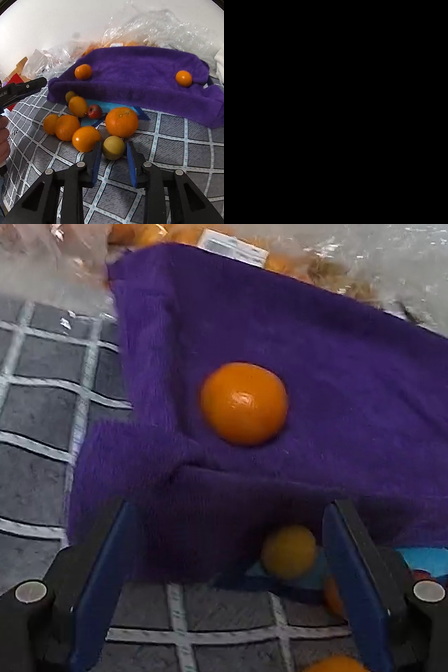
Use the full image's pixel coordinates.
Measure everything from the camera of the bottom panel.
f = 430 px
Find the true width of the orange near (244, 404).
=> 1.7 in.
